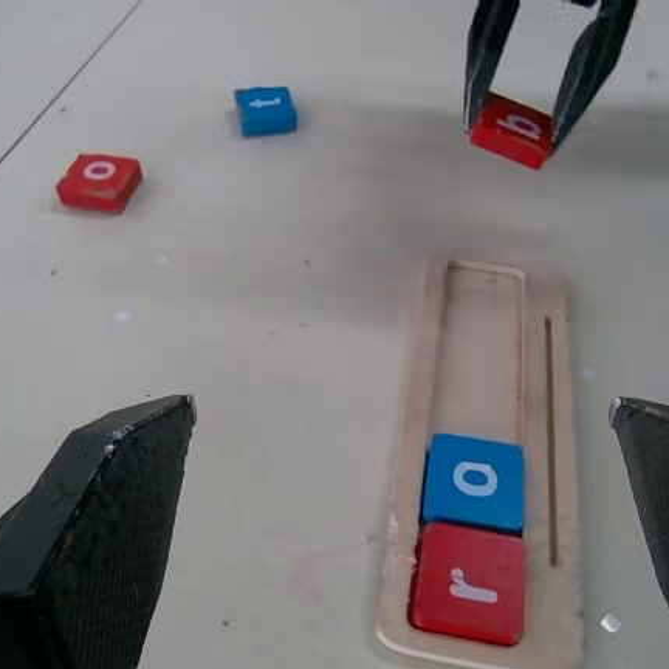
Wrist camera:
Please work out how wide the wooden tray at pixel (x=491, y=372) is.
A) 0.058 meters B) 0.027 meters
A)
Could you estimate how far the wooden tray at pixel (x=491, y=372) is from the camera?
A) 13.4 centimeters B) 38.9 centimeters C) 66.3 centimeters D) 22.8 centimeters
D)
